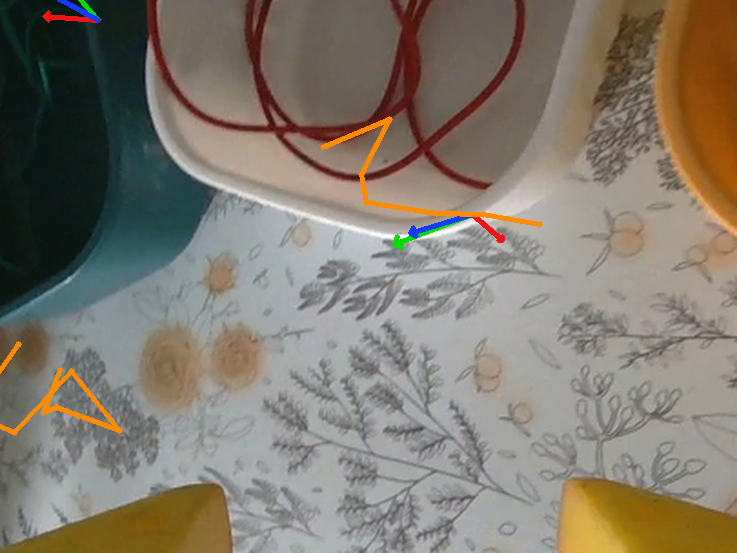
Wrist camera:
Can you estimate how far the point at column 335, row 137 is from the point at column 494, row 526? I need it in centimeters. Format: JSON {"result_cm": 16}
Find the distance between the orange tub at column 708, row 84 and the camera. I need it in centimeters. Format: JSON {"result_cm": 19}
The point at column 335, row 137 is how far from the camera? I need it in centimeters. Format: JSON {"result_cm": 29}
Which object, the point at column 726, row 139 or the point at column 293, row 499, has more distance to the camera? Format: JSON {"result": "point at column 293, row 499"}
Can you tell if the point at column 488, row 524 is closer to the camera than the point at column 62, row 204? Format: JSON {"result": true}
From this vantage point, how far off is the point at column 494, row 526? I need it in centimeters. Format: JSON {"result_cm": 26}
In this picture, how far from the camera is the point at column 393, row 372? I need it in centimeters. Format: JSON {"result_cm": 28}
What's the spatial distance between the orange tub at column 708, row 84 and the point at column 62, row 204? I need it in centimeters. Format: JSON {"result_cm": 32}
